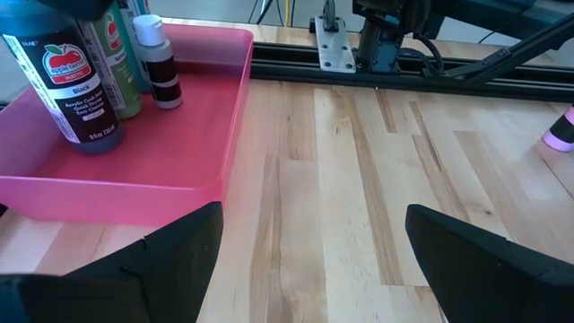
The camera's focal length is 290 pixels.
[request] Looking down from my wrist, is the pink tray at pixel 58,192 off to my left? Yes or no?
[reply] yes
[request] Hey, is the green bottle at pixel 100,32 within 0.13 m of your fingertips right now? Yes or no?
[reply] no
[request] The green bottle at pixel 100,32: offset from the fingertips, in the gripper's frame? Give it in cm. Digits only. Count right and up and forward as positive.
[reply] (-18.0, 7.8, 18.6)
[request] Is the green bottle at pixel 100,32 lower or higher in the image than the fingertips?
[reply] higher
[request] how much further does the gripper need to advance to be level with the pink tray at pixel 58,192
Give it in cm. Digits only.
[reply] 8.5
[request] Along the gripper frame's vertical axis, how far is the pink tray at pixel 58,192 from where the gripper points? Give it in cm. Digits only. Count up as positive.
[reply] -3.2
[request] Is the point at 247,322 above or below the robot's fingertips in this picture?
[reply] below
